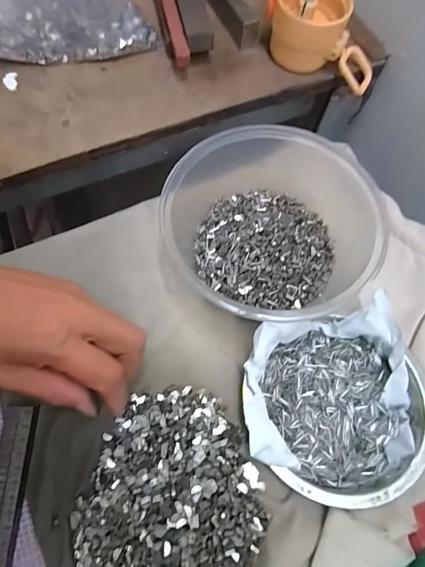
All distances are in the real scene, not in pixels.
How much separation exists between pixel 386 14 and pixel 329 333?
43.5 centimetres

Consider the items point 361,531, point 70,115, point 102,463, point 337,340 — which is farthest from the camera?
point 70,115

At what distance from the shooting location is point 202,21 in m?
0.343

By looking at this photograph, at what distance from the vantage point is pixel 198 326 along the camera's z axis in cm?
26.1

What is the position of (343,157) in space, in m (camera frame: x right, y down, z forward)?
(0.092, -0.089, 0.243)

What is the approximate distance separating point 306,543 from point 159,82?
1.219 feet

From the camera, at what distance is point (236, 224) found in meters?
0.264

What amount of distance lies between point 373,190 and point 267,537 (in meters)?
0.231

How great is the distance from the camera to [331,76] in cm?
32.3

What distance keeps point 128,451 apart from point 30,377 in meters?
0.080

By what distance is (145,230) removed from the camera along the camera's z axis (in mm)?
294

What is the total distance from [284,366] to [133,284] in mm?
132

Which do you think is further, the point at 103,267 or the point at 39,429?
the point at 103,267

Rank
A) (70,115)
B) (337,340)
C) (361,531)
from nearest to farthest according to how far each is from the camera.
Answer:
1. (361,531)
2. (337,340)
3. (70,115)

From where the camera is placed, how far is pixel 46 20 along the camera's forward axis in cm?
31.4

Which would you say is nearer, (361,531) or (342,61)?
(361,531)

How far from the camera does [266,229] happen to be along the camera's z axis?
0.256 metres

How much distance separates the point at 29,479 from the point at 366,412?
22.7cm

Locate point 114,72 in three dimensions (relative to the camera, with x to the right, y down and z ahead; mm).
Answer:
(-91, -194, 317)

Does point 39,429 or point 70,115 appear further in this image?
point 70,115

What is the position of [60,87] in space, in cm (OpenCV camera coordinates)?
(-13.7, -17.7, 31.1)

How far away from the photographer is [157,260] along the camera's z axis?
281 mm

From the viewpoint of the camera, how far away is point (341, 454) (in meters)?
0.229
